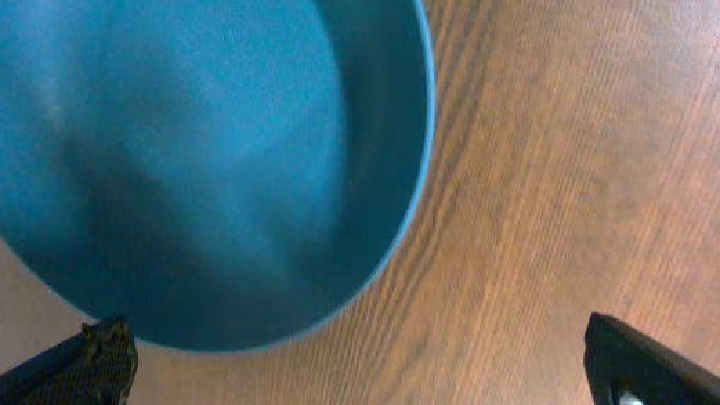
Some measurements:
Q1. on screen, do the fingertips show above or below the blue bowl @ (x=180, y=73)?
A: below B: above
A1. A

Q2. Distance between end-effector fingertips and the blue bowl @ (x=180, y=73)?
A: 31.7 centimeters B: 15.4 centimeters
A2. B

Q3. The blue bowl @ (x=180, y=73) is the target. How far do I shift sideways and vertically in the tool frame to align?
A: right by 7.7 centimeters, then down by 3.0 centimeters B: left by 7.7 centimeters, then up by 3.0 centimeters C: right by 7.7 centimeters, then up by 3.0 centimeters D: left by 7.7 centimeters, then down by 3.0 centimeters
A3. B

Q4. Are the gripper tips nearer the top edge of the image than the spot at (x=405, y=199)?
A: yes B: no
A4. B

